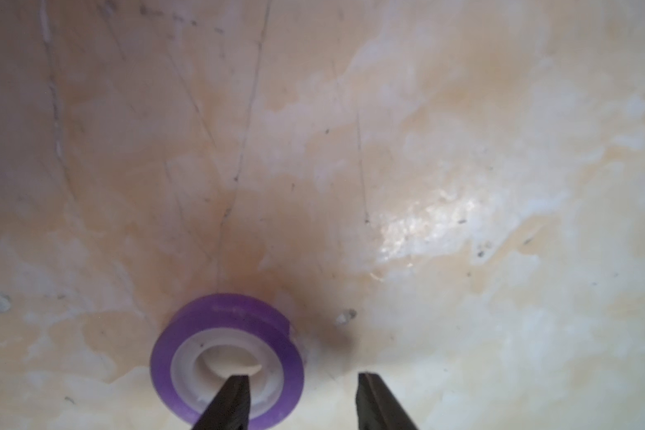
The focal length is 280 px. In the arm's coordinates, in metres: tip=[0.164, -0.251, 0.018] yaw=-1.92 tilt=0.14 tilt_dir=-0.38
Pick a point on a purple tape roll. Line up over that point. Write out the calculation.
Purple tape roll: pixel (221, 314)
Spot straight below the gripper: (300, 376)
Gap right in the image ~ -0.026 m
Gap up in the image ~ 0.024 m
Image right, in the arm's axes = (cos(yaw), sin(yaw)) = (cos(-1.92), sin(-1.92)) = (-0.342, -0.940)
Image up, in the arm's axes = (-sin(yaw), cos(yaw)) = (0.940, -0.342)
Move = gap right * image right + gap up * image up = -0.026 * (-0.342, -0.940) + 0.024 * (0.940, -0.342) = (0.031, 0.016) m
Target = tip + move = (0.164, -0.251) + (0.031, 0.016) = (0.195, -0.235) m
Distance to move = sqrt(0.031**2 + 0.016**2) = 0.035 m
Lined up already (within 0.02 m)? 0.035 >= 0.02, so no
